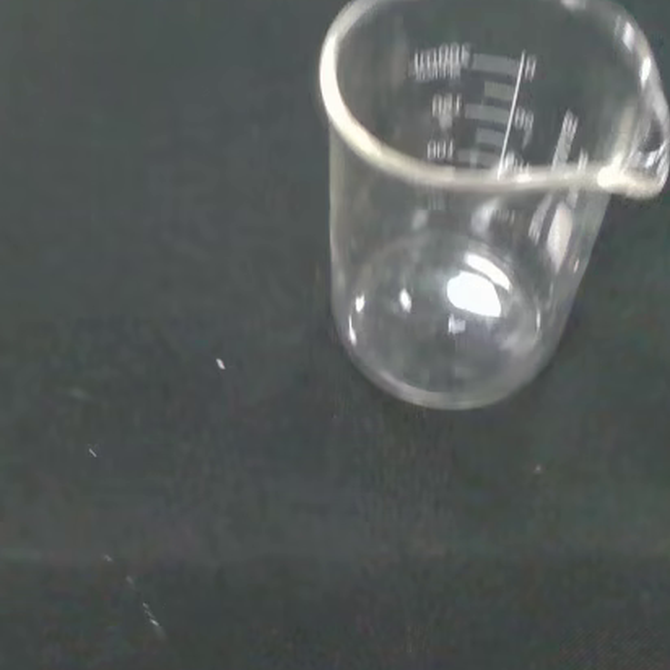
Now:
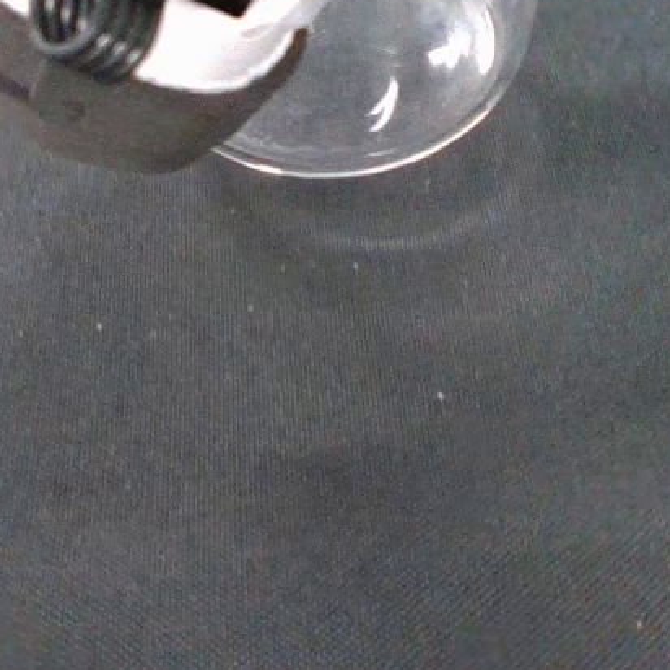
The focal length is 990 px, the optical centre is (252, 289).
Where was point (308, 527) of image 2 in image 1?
[460, 539]
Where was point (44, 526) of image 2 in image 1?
[315, 531]
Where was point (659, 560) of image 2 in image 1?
[652, 565]
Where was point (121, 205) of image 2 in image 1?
[339, 342]
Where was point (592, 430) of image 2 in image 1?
[618, 492]
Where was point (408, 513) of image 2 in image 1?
[516, 534]
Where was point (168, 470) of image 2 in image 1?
[380, 504]
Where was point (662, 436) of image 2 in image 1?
[657, 498]
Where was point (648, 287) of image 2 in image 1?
[652, 410]
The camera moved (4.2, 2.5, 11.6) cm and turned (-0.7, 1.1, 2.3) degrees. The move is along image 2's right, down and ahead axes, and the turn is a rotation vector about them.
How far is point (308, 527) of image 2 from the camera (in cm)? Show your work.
Match in image 1: (460, 539)
Lens distortion: small
Without the rotation = (460, 539) rotated by (0.7, -1.1, -2.3) degrees = (449, 517)
Disparity in x = 449 − 308 = 141 px
Pixels from centre = 449 − 252 = 197 px
Depth = (focal length × move right − pixels from centre × move ahead) / disparity = (990 × 4.2 − 197 × 11.6) / 141 = (4158 − 2285.2) / 141 = 1872.8 / 141 = 13.3 cm
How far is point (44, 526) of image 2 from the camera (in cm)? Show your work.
Match in image 1: (315, 531)
Lens distortion: small
Without the rotation = (315, 531) rotated by (0.7, -1.1, -2.3) degrees = (305, 516)
Disparity in x = 305 − 44 = 261 px
Pixels from centre = 305 − 252 = 53 px
Depth = (focal length × move right − pixels from centre × move ahead) / disparity = (990 × 4.2 − 53 × 11.6) / 261 = (4158 − 614.8) / 261 = 3543.2 / 261 = 13.6 cm
